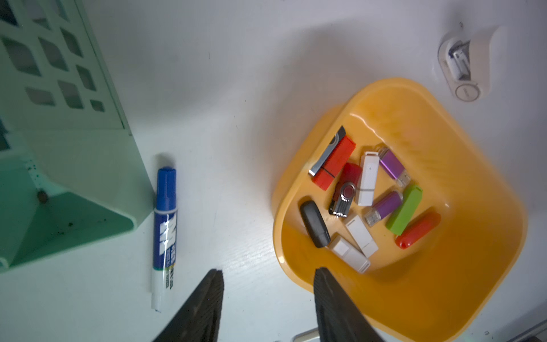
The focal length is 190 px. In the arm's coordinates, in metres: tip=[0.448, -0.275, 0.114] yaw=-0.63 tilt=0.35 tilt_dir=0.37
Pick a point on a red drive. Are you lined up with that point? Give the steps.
Red drive: at (333, 165)
Going straight down, the gripper lands at: (252, 204)
Error right in the picture: about 0.080 m
Error up in the picture: about 0.038 m
Picture right, in the arm's axes = (cos(yaw), sin(yaw)) = (cos(-0.63), sin(-0.63)) = (0.808, -0.589)
Picture up, in the arm's axes = (-sin(yaw), cos(yaw)) = (0.589, 0.808)
Move = error right * picture right + error up * picture up = 0.080 * (0.808, -0.589) + 0.038 * (0.589, 0.808) = (0.087, -0.016) m
Goal = tip + move = (0.448, -0.275) + (0.087, -0.016) = (0.535, -0.291) m
Length of the move = sqrt(0.087^2 + (-0.016)^2) = 0.088 m
Lined up (within 0.02 m)? 0.088 >= 0.02, so no
